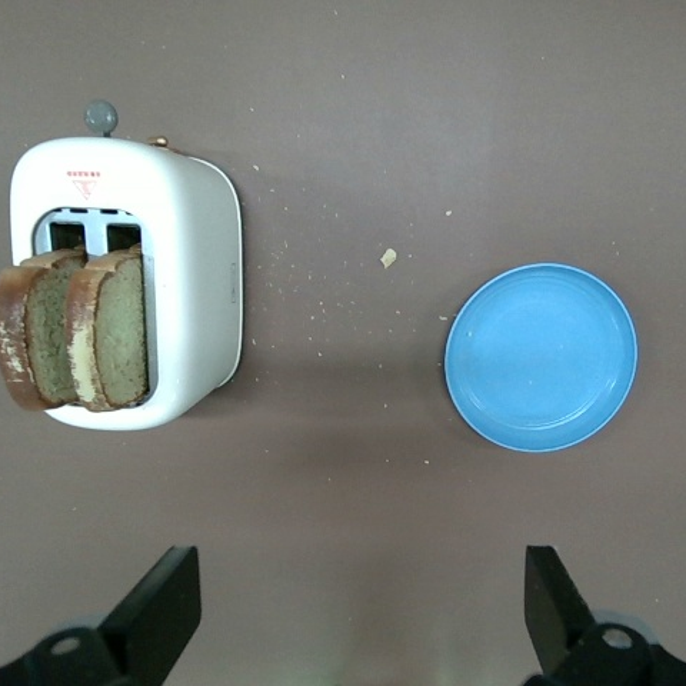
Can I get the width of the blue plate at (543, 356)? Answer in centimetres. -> ~19.9 cm
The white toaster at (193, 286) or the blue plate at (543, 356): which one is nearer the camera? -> The white toaster
